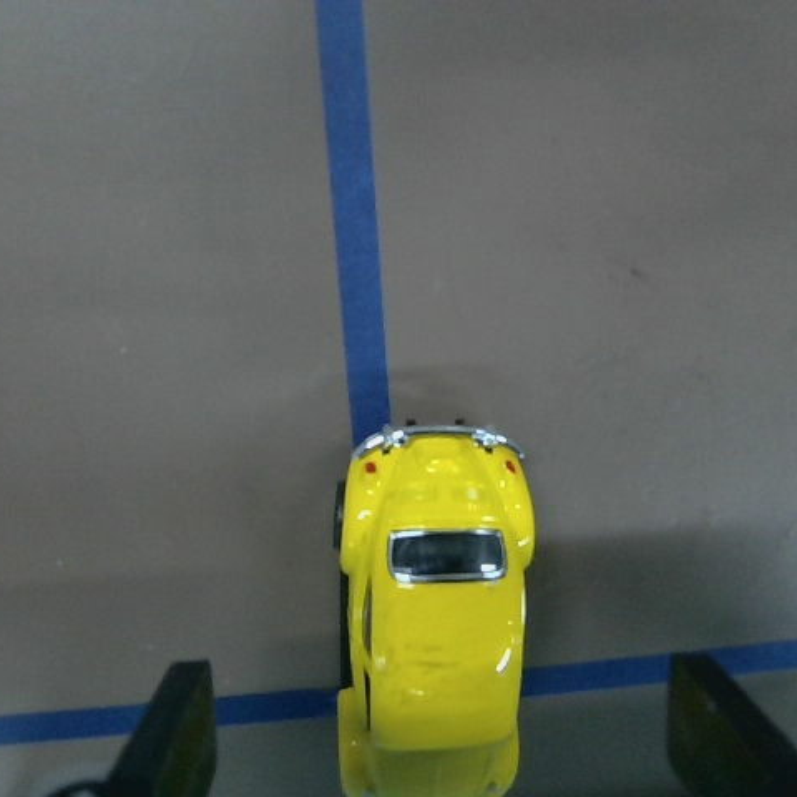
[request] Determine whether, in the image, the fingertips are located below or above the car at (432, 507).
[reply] Below.
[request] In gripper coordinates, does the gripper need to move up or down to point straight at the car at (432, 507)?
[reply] Up.
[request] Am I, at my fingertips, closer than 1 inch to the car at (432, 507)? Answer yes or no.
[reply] No.
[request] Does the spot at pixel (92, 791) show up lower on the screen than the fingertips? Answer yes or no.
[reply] Yes.
